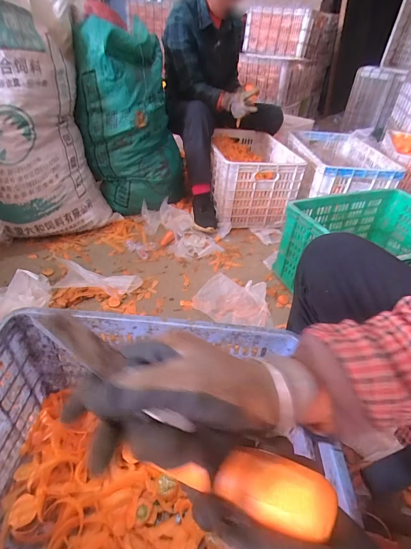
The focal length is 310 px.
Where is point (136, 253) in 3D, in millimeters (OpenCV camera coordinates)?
(-251, -77, 1108)

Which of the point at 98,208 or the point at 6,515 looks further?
the point at 98,208

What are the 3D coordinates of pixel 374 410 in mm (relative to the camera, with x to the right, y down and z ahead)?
(131, 105, 237)

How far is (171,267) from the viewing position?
3.465ft

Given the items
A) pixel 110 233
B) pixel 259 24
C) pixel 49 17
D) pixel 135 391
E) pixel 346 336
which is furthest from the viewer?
pixel 259 24

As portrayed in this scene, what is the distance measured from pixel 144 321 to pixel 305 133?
4.641ft

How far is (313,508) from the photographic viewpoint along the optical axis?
0.659ft

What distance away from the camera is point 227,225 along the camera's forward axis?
4.171ft

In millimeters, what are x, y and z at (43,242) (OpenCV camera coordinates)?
(-581, -117, 1101)

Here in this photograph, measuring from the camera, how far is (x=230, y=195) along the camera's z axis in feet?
3.944

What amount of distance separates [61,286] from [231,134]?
3.572 feet

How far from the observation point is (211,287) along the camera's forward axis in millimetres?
908

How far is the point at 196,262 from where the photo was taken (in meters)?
1.077

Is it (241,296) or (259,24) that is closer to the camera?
(241,296)

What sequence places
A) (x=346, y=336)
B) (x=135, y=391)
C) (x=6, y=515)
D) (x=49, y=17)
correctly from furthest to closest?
(x=49, y=17) > (x=6, y=515) > (x=346, y=336) > (x=135, y=391)

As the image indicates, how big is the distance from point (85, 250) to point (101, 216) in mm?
176

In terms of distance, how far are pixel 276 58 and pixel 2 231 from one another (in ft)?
6.920

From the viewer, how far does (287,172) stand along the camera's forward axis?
1.202m

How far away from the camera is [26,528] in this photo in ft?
1.607

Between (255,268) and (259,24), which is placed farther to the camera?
(259,24)

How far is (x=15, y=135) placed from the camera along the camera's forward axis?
934 millimetres

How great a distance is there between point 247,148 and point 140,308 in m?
1.068

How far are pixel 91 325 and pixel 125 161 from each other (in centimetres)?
86.0
